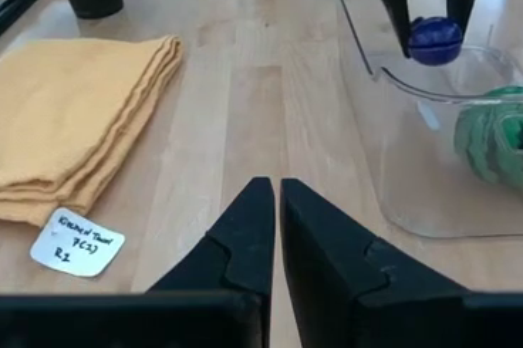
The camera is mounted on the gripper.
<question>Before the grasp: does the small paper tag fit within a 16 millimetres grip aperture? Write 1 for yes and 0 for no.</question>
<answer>0</answer>
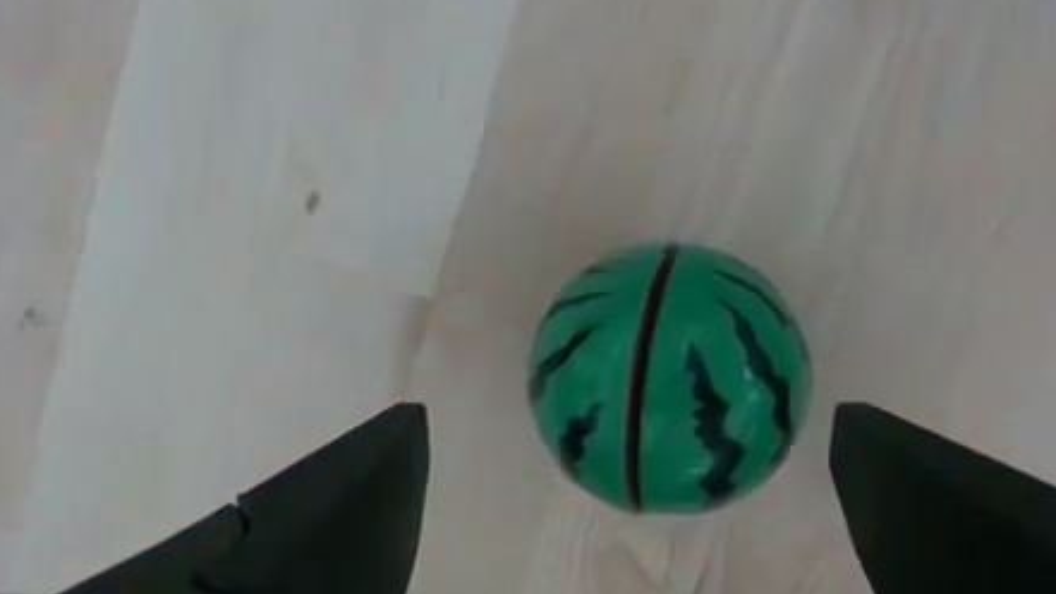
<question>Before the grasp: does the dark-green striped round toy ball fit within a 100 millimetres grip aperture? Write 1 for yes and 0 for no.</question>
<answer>1</answer>
